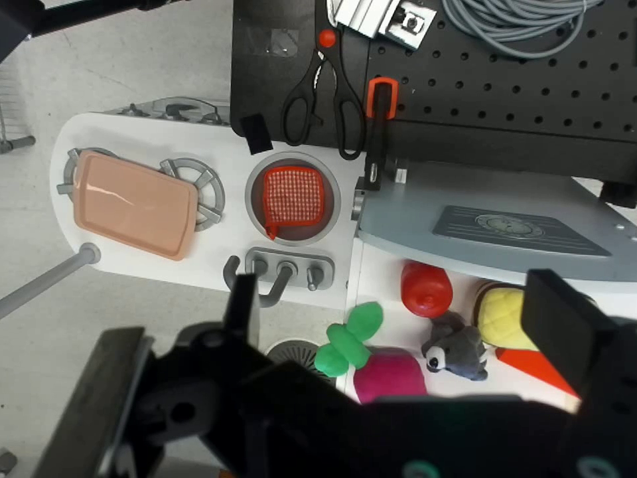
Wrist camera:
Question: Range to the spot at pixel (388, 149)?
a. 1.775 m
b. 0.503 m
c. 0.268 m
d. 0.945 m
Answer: b. 0.503 m

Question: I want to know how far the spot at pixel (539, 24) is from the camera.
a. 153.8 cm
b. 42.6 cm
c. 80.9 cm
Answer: b. 42.6 cm

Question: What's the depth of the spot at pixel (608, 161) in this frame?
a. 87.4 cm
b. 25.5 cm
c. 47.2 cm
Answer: c. 47.2 cm

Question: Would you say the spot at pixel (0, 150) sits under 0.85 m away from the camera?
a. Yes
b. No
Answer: b. No

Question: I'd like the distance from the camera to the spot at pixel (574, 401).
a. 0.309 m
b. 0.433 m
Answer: b. 0.433 m

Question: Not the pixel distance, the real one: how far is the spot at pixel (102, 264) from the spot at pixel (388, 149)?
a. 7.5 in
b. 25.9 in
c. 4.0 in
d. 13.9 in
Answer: b. 25.9 in

